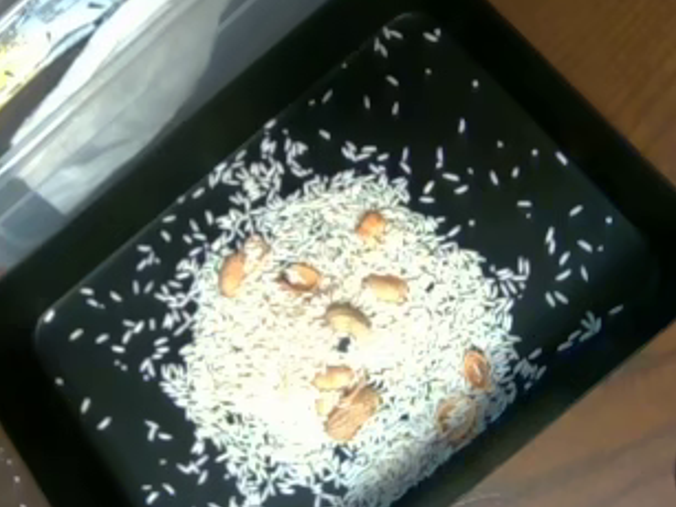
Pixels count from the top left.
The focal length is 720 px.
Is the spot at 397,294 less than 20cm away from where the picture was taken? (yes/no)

No.

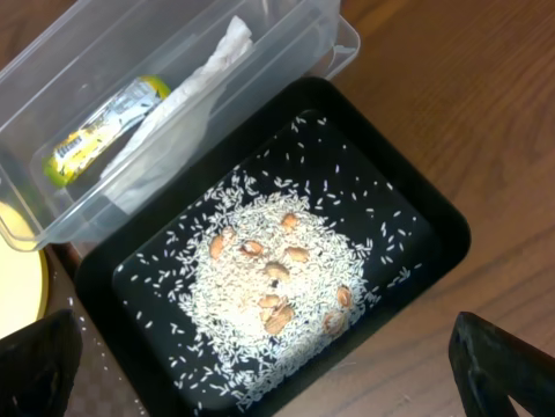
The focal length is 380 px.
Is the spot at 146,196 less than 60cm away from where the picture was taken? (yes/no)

Yes.

